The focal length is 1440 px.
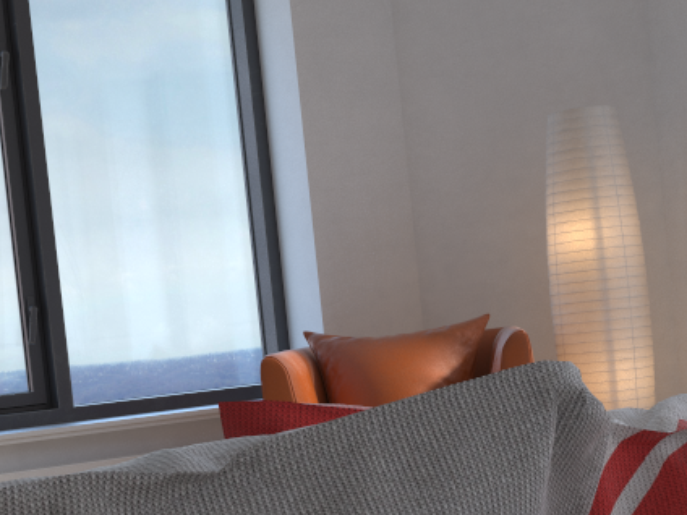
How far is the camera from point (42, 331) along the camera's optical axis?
563 cm

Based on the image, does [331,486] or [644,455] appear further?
[644,455]

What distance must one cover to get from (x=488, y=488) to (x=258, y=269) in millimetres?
5463

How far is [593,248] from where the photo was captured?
16.8 ft

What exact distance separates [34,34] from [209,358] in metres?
1.47

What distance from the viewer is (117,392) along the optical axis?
576 cm

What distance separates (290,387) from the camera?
461 cm

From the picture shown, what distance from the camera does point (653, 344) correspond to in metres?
5.58

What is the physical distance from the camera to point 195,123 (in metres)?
6.01

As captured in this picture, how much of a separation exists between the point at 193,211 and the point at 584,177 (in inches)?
66.2

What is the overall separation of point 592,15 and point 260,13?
1339 millimetres

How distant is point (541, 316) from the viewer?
18.8 ft

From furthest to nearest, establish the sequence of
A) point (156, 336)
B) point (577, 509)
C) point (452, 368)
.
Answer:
point (156, 336) → point (452, 368) → point (577, 509)

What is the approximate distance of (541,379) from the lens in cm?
66

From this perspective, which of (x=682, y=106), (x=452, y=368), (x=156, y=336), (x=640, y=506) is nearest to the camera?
(x=640, y=506)

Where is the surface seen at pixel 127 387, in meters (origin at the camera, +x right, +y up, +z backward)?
(-0.88, -0.53, -5.78)

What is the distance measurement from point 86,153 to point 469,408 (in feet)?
17.3

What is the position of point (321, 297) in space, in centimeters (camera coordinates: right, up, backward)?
(-9, -16, -569)

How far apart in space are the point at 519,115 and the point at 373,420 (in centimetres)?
521

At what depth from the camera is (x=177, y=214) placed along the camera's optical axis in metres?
5.95

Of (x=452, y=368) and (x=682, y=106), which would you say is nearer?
(x=452, y=368)

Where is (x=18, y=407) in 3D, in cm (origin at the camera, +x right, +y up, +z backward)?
(-127, -58, -556)

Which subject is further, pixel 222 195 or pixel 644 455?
pixel 222 195
